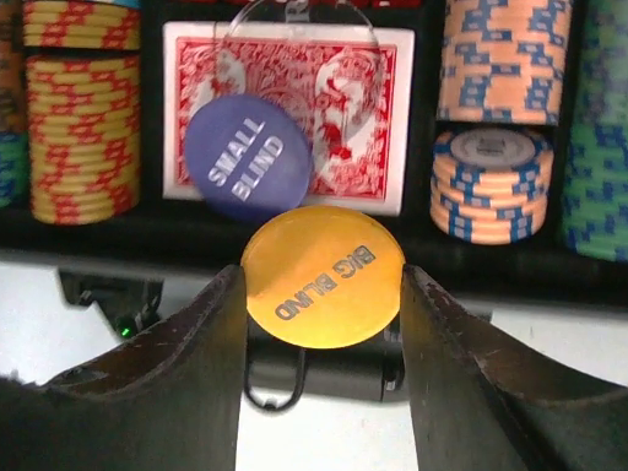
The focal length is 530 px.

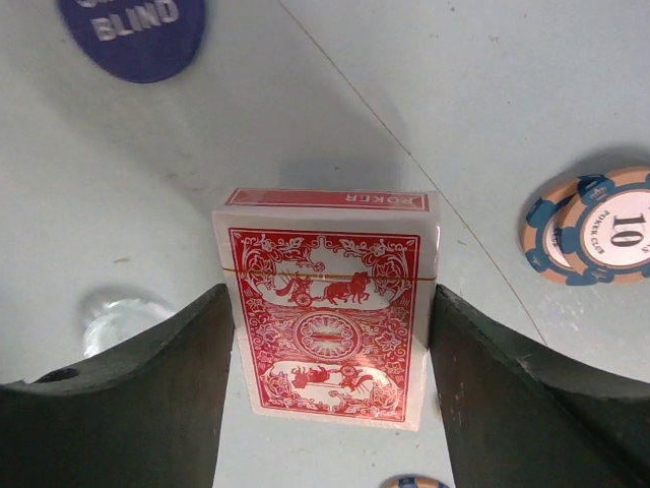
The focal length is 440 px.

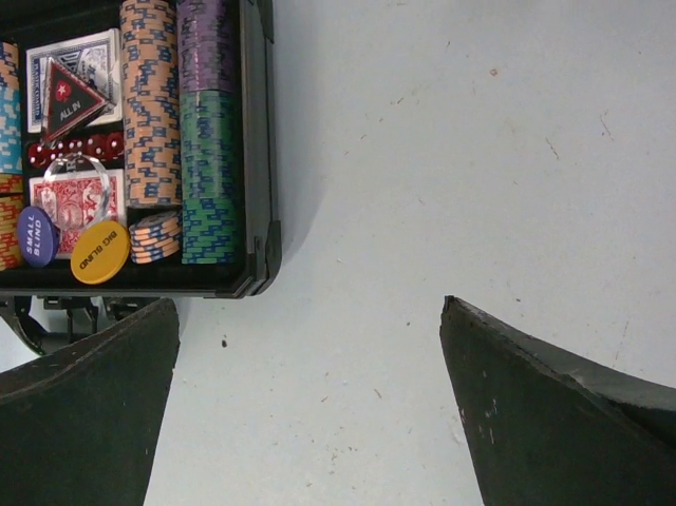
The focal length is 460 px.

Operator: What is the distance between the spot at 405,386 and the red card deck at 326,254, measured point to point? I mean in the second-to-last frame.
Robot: 5.8 centimetres.
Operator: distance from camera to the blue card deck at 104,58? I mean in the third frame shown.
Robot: 31.8 centimetres.
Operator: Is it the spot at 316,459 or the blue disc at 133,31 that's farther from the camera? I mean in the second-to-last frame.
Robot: The spot at 316,459.
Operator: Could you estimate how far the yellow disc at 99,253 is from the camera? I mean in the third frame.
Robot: 30.6 centimetres.
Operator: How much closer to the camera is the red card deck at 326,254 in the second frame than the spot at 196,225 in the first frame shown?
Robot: 6.9 centimetres.
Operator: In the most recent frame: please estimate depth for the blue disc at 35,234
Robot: 32.5 centimetres.
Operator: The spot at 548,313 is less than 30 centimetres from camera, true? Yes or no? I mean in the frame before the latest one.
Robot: Yes.
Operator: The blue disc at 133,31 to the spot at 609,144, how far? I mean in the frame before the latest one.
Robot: 14.9 centimetres.
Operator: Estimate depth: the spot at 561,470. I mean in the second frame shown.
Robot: 6.3 centimetres.
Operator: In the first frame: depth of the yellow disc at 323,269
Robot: 14.5 centimetres.
